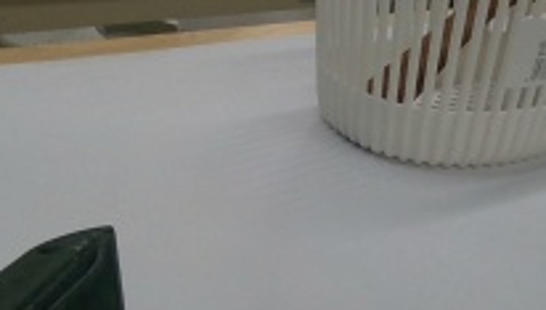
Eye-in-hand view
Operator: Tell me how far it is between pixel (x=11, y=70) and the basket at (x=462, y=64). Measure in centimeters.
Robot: ~27.3 centimetres
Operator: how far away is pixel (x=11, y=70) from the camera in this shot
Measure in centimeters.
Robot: ~37.4 centimetres
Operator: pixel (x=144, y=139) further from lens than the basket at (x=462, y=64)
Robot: yes
